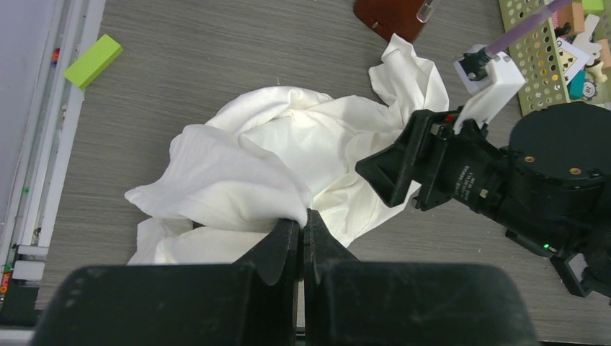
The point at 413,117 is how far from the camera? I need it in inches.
Around 11.2 inches.
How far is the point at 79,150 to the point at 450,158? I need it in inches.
17.1 inches or so.
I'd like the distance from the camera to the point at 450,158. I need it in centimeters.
Looks like 28.5 centimeters.
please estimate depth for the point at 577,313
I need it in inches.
20.0 inches or so.
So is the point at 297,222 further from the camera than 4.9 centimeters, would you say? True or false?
true
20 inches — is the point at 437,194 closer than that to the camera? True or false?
true
